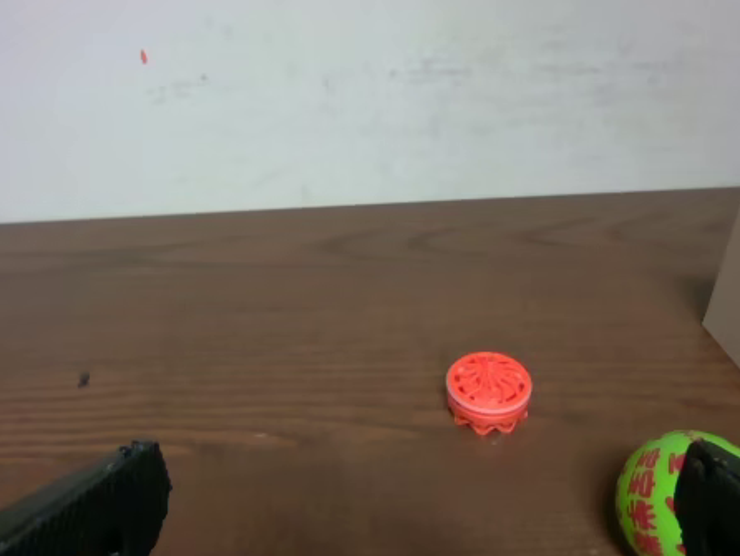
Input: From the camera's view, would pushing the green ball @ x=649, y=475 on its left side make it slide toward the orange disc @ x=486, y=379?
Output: No
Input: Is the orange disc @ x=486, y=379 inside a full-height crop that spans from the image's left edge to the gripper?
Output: No
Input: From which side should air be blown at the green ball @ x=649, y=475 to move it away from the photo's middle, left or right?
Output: Left
